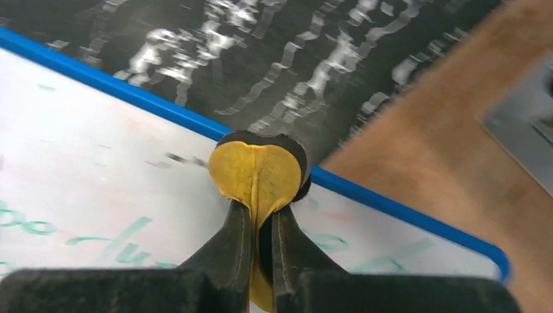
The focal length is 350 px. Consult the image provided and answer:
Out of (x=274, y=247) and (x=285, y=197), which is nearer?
(x=274, y=247)

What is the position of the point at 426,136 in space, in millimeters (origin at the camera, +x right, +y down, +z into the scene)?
(131, -17, 310)

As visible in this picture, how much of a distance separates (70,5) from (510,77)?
0.416m

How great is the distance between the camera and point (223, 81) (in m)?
0.325

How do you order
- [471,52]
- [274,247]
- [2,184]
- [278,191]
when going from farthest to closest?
[471,52] > [2,184] > [278,191] > [274,247]

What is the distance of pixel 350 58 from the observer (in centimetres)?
33.4

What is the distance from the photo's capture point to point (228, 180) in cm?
12.3

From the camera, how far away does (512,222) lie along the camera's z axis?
0.299 metres

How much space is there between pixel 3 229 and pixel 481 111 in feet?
1.193

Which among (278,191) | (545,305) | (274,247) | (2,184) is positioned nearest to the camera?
(274,247)

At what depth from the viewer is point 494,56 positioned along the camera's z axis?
325 mm

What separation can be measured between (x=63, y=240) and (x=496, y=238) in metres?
0.320

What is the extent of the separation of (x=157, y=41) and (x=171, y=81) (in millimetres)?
43

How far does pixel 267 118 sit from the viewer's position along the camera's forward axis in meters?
0.321

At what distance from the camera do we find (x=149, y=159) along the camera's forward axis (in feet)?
0.502

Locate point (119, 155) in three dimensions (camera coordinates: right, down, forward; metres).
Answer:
(-0.069, 0.000, 0.153)

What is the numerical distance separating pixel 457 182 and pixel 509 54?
13.2 centimetres

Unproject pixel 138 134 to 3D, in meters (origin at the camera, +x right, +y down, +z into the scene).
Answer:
(-0.058, -0.009, 0.147)

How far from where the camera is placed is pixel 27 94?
14.0 centimetres

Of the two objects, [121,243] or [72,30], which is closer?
[121,243]

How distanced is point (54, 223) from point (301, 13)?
273 millimetres

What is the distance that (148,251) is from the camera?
18.8 centimetres
